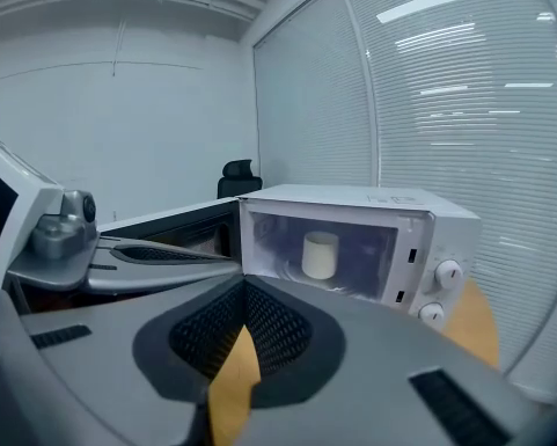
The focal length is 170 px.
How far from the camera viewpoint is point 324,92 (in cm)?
98.8

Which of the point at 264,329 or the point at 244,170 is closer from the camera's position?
the point at 264,329

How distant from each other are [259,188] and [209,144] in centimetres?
74.3

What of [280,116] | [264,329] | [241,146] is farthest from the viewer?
[241,146]

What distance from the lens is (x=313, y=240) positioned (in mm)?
420

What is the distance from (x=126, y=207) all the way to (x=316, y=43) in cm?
208.3

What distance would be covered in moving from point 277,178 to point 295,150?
0.337 metres

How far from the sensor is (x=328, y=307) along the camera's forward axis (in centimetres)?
7.5

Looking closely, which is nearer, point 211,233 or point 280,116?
point 211,233

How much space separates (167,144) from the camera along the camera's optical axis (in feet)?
4.306

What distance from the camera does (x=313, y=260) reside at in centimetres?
42.3

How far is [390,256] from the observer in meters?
0.300

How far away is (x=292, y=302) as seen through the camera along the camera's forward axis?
0.259 ft

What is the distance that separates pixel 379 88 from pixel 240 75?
160.3cm

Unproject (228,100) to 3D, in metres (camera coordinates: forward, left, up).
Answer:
(1.564, 0.506, 1.338)

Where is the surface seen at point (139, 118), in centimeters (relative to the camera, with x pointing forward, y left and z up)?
(108.6, 123.6, 92.3)

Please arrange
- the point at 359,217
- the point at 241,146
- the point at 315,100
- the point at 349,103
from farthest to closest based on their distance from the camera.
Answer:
the point at 241,146
the point at 315,100
the point at 349,103
the point at 359,217

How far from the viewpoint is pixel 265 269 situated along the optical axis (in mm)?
485

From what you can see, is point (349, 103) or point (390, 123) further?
point (349, 103)

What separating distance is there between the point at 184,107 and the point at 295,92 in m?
1.087

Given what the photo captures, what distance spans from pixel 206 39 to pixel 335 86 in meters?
1.662

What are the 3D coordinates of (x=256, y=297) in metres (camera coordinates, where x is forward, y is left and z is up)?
(0.096, 0.011, -0.042)

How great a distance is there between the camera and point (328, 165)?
1.154 m
